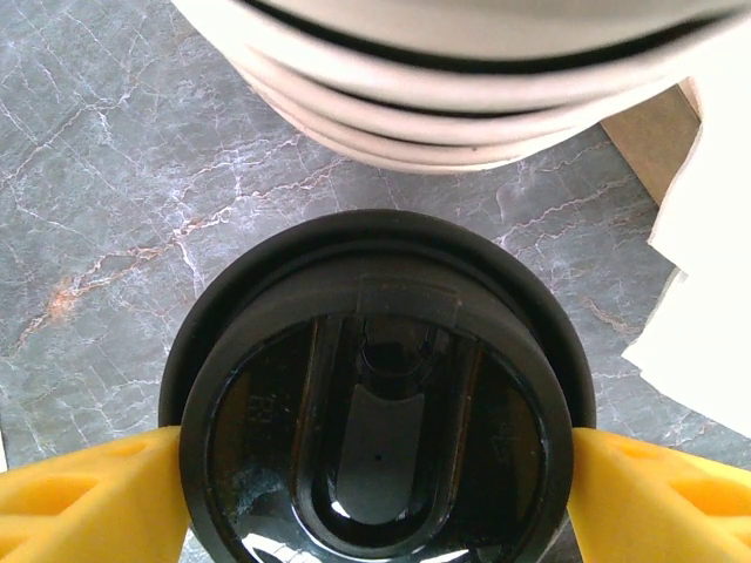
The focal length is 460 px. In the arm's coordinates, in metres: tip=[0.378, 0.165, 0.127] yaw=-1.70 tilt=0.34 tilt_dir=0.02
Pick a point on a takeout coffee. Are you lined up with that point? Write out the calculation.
Takeout coffee: pixel (376, 388)
Spot straight below the gripper: (382, 450)
Offset right in the image ≈ -0.001 m
Offset up in the image ≈ 0.015 m
Image right, in the arm's axes = (cos(yaw), sin(yaw)) = (cos(-1.70), sin(-1.70)) = (-0.129, -0.992)
Image up, in the arm's axes = (-sin(yaw), cos(yaw)) = (0.992, -0.129)
Move = offset right · image right + offset up · image up = -0.001 · (-0.129, -0.992) + 0.015 · (0.992, -0.129) = (0.015, -0.001) m
Goal = tip + move = (0.378, 0.165) + (0.015, -0.001) = (0.393, 0.164) m
Length of the move = √(0.015² + (-0.001)²) = 0.015 m
Lined up (within 0.02 m)? 0.015 < 0.02, so yes
